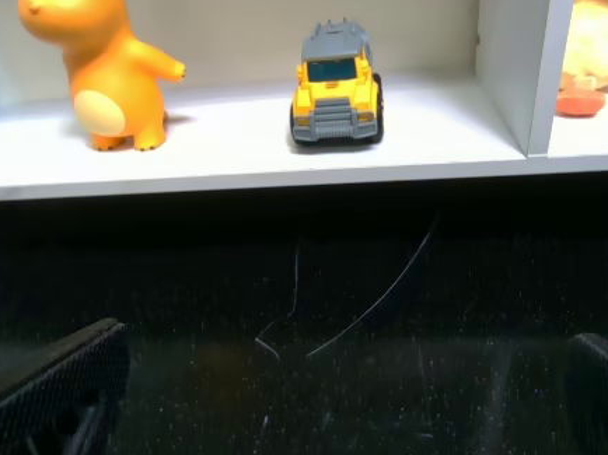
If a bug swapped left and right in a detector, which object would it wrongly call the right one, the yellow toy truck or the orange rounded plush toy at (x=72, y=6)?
the orange rounded plush toy
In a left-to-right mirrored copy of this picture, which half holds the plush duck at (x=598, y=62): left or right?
left
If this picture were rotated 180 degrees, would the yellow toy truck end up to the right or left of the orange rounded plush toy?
left
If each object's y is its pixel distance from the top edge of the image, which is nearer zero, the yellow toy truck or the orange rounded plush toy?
the orange rounded plush toy
